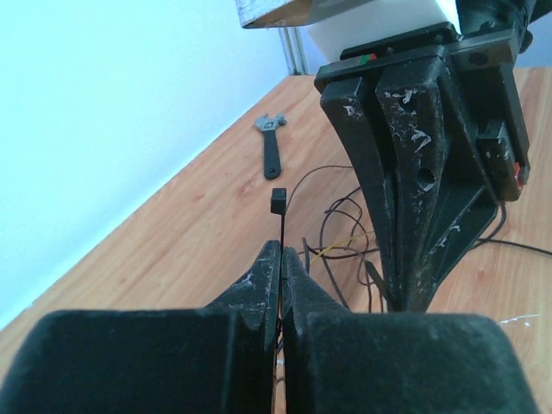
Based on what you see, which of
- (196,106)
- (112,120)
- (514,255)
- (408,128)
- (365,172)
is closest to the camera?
(408,128)

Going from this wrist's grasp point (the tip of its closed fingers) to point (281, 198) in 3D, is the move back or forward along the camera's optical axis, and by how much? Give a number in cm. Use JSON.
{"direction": "back", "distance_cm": 3.1}

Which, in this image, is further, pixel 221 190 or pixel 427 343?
pixel 221 190

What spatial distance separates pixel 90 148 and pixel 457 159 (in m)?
0.452

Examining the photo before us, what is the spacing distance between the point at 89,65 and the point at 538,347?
545mm

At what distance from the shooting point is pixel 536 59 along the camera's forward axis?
51.9 centimetres

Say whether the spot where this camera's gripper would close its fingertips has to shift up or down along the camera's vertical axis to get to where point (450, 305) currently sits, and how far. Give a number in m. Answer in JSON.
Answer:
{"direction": "down", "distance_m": 0.058}

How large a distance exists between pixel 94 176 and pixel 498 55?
0.478m

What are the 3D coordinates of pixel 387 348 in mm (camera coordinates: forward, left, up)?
(31, -10, -13)

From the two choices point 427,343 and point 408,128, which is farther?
point 408,128

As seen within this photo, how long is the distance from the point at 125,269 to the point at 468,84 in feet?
1.306

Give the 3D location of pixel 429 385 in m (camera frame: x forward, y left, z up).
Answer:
(0.029, -0.013, -0.015)

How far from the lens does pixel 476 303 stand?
0.861 feet

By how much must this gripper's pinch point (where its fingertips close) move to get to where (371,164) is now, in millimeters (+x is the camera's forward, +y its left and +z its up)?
(5, -42, 39)

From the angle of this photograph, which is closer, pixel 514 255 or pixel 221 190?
pixel 514 255

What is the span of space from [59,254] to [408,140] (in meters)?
0.466

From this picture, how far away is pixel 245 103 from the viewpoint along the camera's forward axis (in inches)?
26.57

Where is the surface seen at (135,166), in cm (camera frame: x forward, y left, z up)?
(50.7, 22.0, 6.5)

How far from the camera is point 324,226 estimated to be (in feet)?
1.217

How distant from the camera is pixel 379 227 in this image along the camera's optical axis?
0.163 meters

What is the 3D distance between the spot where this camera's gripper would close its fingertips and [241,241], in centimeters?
24.4

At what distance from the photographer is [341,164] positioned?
448mm

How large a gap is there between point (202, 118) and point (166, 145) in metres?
0.088

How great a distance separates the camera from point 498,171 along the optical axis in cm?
15.3

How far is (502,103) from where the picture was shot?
13.5 centimetres

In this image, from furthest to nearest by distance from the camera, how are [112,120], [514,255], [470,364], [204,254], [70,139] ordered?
[112,120], [70,139], [204,254], [514,255], [470,364]

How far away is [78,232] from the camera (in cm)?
45.3
